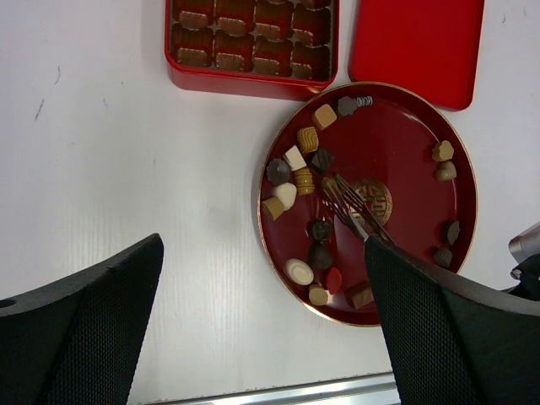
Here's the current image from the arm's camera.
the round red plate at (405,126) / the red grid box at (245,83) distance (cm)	22.8
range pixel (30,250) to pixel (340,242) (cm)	34.8
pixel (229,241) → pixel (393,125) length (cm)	26.3
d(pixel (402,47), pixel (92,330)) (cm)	48.8
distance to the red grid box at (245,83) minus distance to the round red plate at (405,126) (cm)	-8.9
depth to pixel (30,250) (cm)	34.3
